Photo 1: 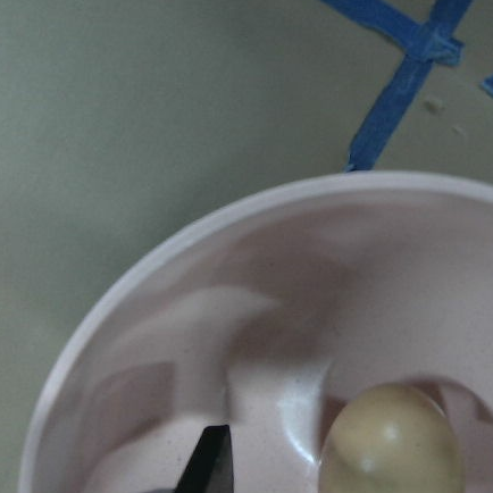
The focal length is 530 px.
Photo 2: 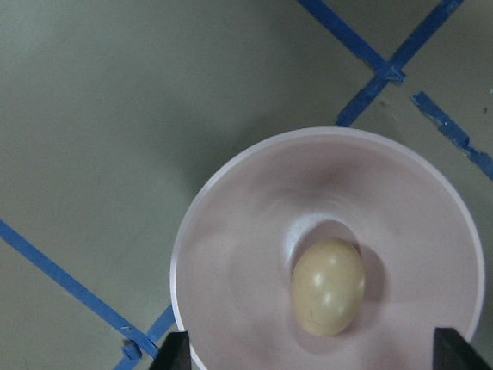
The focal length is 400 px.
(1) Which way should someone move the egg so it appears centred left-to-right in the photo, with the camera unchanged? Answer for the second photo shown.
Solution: left
